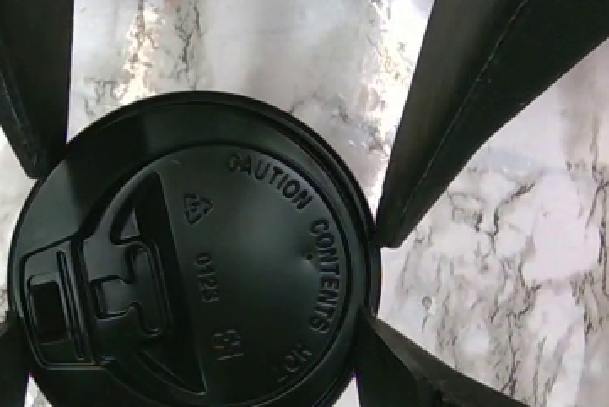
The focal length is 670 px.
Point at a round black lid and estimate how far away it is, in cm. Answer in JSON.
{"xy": [196, 265], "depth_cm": 14.6}
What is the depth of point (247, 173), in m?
0.145
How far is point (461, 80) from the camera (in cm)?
10.2
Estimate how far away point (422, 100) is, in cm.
12.4
